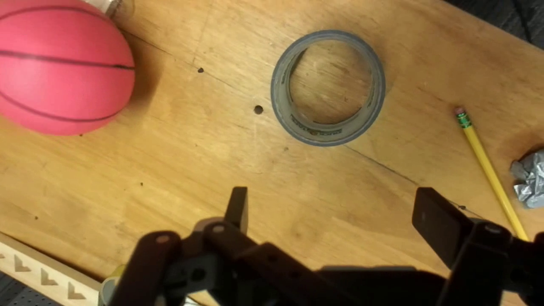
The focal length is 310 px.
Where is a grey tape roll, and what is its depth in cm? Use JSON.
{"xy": [318, 134], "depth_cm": 27.3}
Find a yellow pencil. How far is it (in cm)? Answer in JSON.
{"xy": [463, 119], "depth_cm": 26.9}
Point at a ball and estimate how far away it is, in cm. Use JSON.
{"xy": [66, 60], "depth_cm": 24.2}
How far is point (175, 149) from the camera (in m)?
0.353
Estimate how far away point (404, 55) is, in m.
0.268
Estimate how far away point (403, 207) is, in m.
0.318
